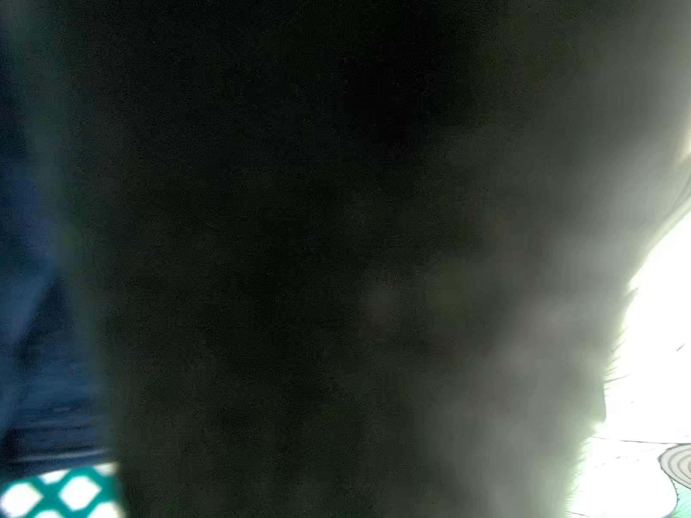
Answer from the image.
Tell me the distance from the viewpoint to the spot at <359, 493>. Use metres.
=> The spot at <359, 493> sits about 0.066 m away.
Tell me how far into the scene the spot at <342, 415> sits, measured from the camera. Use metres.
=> Close to 0.086 m.
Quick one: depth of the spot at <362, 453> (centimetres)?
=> About 6.3 cm.
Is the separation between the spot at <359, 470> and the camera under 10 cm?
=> Yes.
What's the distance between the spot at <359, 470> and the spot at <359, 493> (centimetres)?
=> Around 0.7 cm.
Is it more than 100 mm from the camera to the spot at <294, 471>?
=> No.
